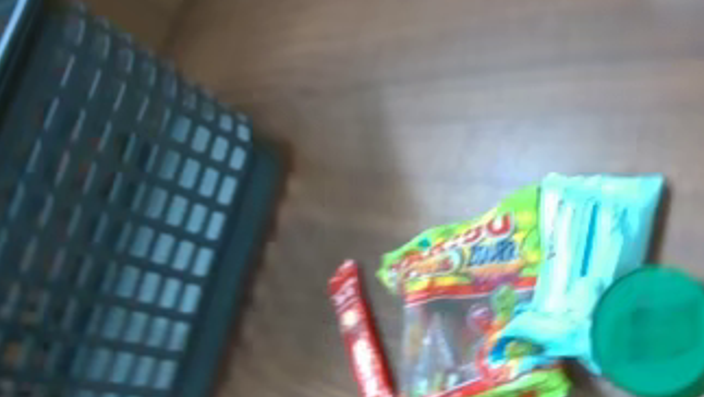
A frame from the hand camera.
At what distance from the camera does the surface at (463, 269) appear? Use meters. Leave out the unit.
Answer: 0.477
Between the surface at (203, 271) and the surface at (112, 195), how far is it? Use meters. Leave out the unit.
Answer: 0.117
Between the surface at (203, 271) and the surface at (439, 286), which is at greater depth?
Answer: surface at (203, 271)
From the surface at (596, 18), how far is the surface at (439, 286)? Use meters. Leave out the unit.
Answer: 0.239
